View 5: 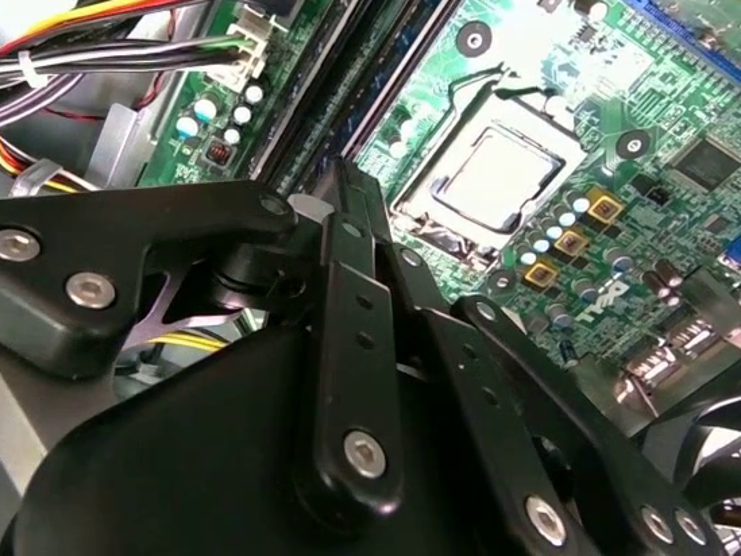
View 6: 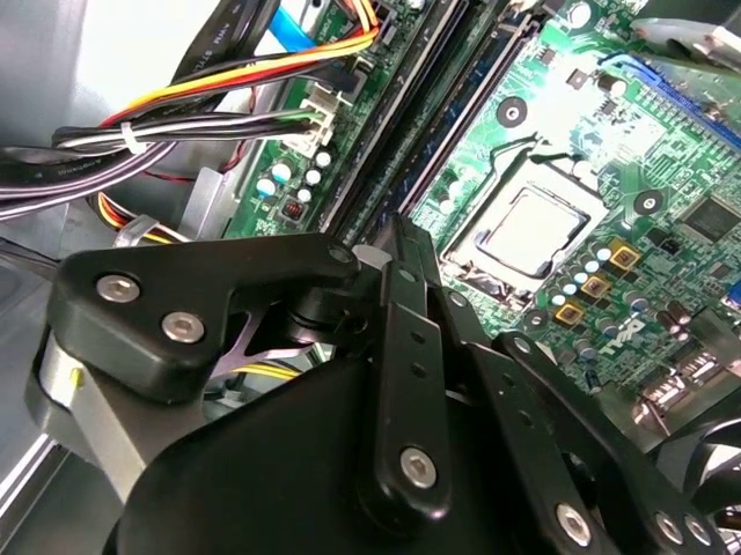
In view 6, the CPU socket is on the right.
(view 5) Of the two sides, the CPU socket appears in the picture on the right.
